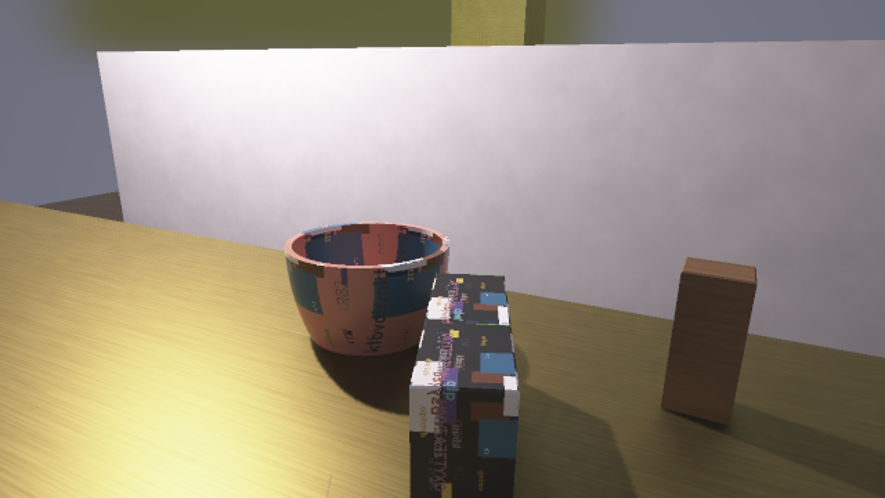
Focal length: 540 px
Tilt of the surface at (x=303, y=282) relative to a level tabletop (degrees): 84
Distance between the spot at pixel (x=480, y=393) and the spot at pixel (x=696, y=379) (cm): 13.8
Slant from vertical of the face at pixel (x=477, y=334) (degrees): 90
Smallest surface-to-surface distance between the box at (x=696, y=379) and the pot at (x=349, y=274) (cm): 13.1
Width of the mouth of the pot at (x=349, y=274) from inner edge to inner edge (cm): 9.5
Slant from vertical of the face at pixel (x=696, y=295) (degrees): 0
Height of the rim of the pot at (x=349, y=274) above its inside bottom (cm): 5.6
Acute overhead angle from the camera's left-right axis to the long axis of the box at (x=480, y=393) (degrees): 86
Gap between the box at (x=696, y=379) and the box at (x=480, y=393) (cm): 8.0
